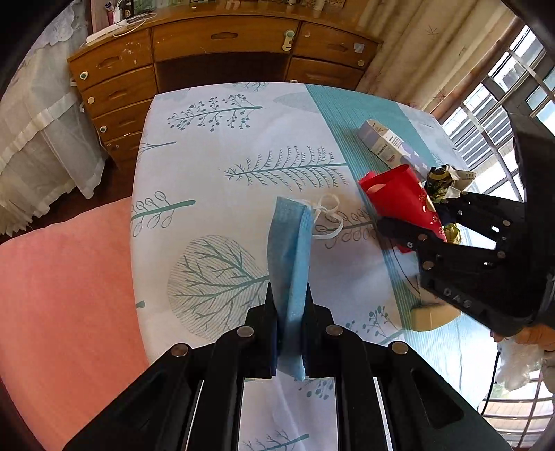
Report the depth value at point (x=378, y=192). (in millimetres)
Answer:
153 mm.
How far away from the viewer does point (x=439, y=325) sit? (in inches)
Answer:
Point (x=439, y=325) sits about 6.6 in away.
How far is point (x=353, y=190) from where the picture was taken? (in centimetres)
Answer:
That's 23.8 cm.
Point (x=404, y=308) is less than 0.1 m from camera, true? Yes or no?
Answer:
no
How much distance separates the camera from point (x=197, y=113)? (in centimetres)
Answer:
I'd estimate 23.1 cm.
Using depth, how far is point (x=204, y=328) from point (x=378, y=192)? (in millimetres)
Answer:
My estimate is 178 mm.
